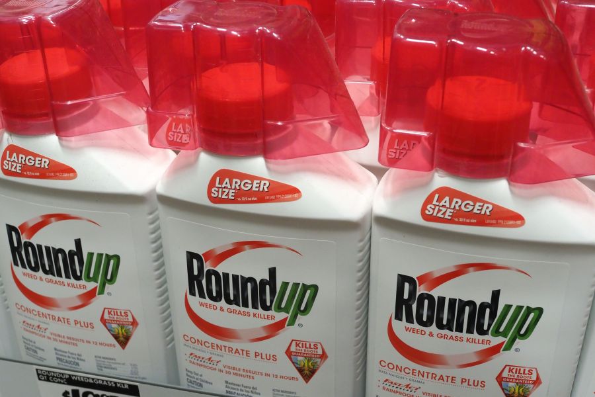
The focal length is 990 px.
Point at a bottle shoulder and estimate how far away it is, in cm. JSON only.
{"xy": [272, 180], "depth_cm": 55.0}
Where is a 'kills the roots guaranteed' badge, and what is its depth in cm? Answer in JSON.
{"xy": [307, 357], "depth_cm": 59.1}
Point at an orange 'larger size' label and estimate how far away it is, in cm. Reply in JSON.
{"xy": [467, 210], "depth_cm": 52.8}
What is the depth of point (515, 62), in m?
0.512
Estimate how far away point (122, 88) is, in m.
0.599
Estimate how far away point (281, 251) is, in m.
0.562
